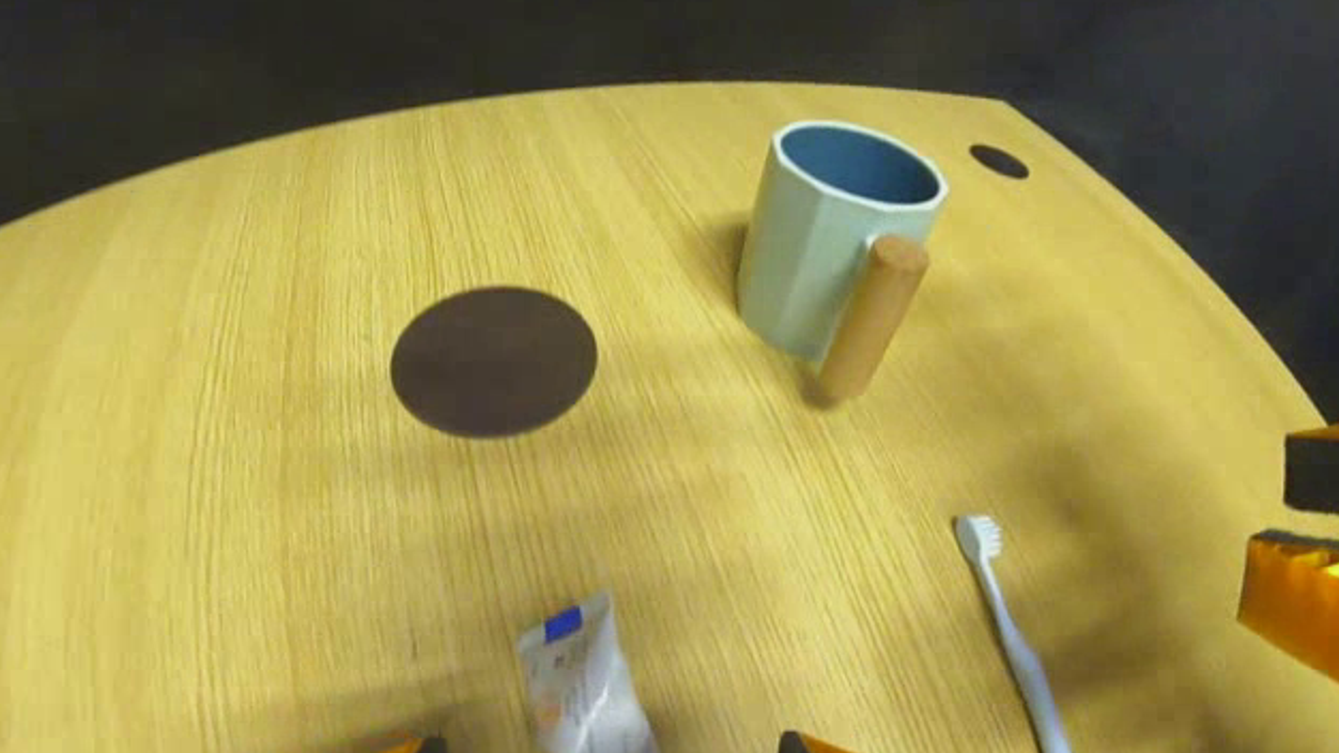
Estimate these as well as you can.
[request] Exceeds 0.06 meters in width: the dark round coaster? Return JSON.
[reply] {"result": true}
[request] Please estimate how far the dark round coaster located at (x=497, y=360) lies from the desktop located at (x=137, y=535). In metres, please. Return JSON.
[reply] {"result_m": 0.174}
